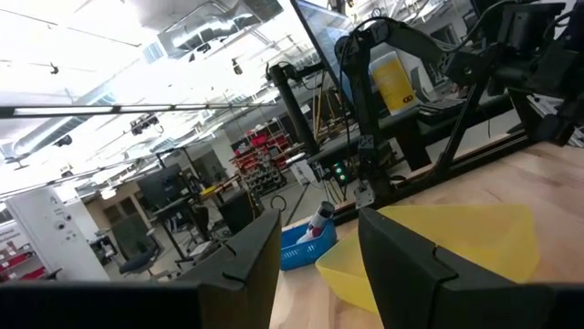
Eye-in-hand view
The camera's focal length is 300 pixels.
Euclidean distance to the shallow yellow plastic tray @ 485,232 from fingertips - 39.6 centimeters
